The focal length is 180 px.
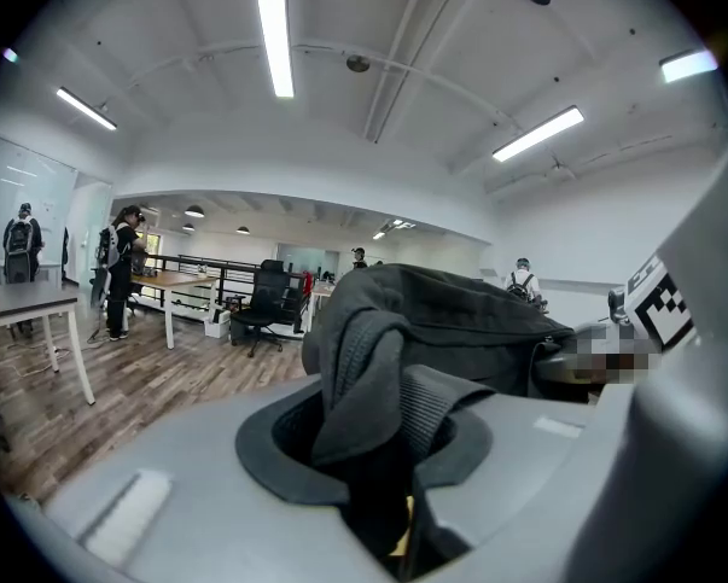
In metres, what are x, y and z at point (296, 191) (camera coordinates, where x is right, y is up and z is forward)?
(-1.030, 1.527, 2.464)

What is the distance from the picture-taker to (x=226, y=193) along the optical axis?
2.312 metres

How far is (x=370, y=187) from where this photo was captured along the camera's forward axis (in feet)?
8.847

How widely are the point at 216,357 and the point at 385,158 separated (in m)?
3.795

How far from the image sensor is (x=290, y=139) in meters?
2.337

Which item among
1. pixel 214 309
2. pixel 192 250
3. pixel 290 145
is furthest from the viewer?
pixel 192 250

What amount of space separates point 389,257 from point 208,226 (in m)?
5.740

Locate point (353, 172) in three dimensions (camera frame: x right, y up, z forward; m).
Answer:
(-0.172, 1.935, 2.619)

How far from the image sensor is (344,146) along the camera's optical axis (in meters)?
2.540

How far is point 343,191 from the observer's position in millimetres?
2614

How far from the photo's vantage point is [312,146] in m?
2.433

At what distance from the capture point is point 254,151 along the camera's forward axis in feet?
7.340

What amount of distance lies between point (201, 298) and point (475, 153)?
5180mm

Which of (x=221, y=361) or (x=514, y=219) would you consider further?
(x=514, y=219)

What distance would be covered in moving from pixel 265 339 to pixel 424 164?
3976 millimetres

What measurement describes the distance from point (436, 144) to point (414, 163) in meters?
0.518

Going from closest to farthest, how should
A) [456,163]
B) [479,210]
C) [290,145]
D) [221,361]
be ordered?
[221,361]
[290,145]
[456,163]
[479,210]

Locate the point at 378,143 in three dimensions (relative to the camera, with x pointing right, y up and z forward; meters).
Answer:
(0.261, 2.580, 2.624)

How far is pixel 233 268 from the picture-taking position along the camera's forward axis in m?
2.448

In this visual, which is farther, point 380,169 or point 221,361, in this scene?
point 380,169

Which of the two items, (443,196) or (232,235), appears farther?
(232,235)

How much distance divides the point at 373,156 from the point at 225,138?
8.673 ft

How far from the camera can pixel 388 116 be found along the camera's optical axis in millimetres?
2026
